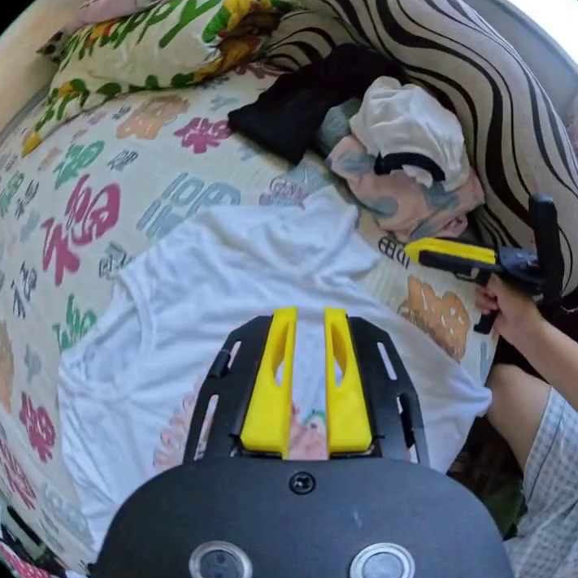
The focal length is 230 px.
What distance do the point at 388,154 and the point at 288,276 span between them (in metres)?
0.223

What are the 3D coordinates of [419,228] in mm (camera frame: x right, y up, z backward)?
(213, 102, -330)

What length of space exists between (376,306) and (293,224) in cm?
17.4

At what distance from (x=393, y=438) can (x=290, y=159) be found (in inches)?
16.08

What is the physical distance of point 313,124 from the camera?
0.336 metres

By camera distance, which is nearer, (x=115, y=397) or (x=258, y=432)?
(x=258, y=432)

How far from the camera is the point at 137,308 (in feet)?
0.906

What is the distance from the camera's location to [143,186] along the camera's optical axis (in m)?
0.326

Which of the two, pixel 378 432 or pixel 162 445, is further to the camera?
pixel 162 445

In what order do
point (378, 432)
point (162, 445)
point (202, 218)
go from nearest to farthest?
point (378, 432), point (162, 445), point (202, 218)

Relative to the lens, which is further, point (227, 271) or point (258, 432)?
point (227, 271)

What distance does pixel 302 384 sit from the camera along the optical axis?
0.280 meters

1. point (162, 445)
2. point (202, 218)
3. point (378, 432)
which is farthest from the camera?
point (202, 218)

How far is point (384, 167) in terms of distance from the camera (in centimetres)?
28.2

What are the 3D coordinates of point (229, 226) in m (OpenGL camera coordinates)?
(-0.087, 0.091, -0.323)

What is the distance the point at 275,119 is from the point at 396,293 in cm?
36.9

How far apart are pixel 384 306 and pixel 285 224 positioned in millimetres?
193

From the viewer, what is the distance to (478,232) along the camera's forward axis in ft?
1.149

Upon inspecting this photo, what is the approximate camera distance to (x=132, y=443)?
0.227m

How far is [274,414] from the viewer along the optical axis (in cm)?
6.6

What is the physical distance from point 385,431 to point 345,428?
0.013 m

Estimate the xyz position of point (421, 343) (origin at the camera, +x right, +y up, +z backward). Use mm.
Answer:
(204, -83, -307)

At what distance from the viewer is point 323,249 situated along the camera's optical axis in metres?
0.333
